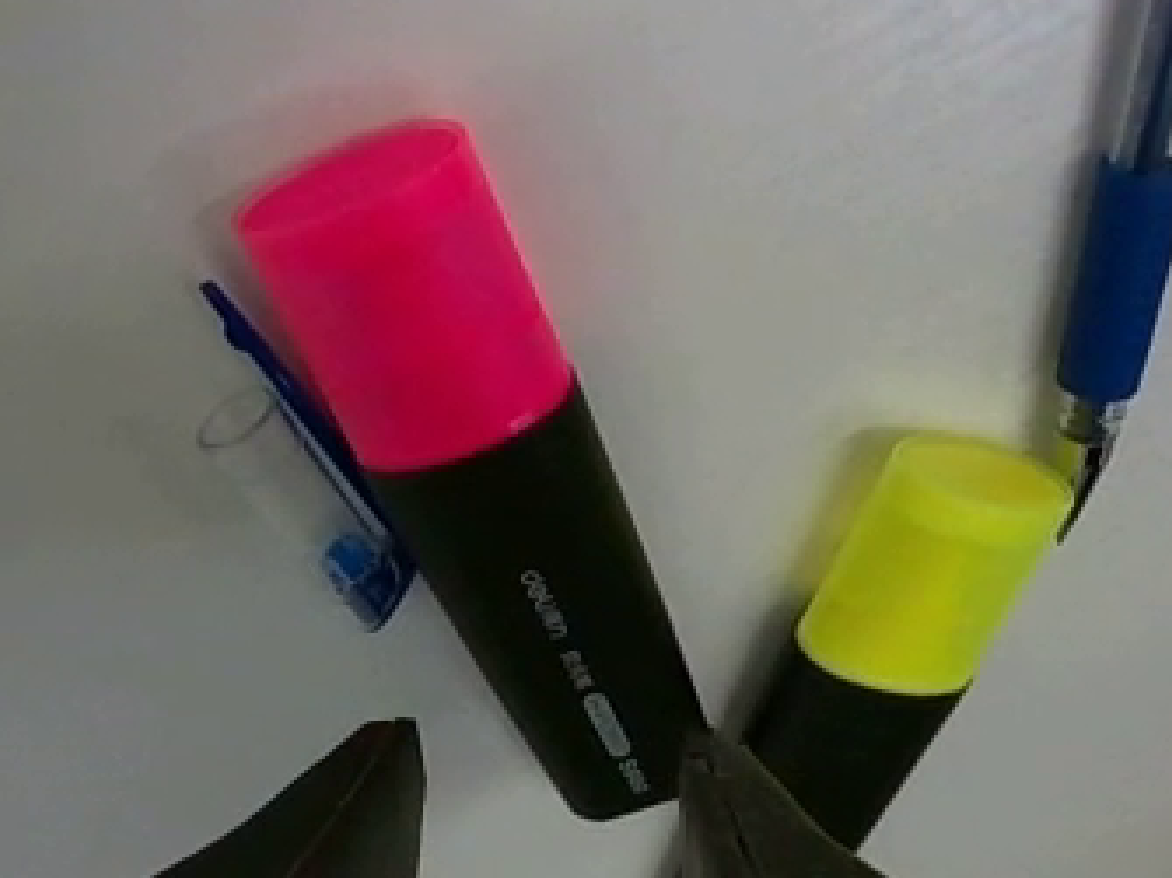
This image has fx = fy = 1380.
Which is nearer in depth, the red cap or the yellow-capped highlighter? Tell me briefly. -> The red cap, it seems.
Determine whether the red cap is narrower than 4 cm. -> yes
Between the blue pen near (1142, 176) and the yellow-capped highlighter near (956, 522), how far is it? Tell me briefly. -> 5 cm
The length of the red cap is what? Tell me briefly. -> 4 cm or so.
What's the depth to the blue pen near (1142, 176)? Answer in a sentence. -> Its depth is about 16 cm.
